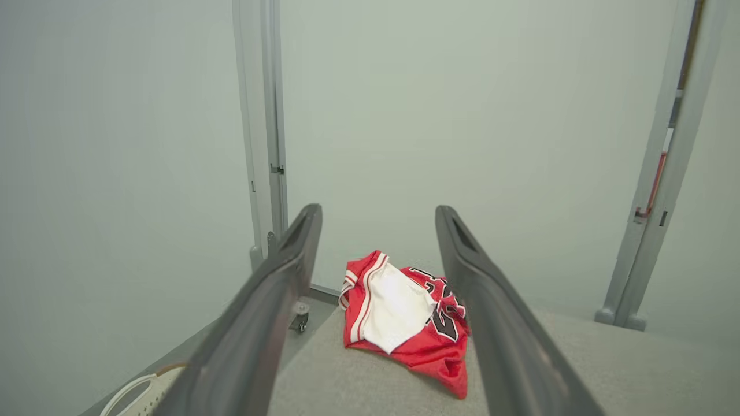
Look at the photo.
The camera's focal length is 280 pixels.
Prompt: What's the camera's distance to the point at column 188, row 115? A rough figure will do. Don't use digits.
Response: twenty-six inches

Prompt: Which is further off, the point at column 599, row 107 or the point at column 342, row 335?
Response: the point at column 599, row 107

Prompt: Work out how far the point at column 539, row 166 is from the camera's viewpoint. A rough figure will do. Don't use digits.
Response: twenty-six inches

